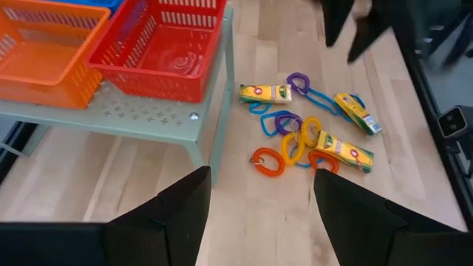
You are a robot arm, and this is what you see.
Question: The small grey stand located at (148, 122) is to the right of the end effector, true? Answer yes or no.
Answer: No.

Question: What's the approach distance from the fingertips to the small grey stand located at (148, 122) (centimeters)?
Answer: It's 14.7 cm.

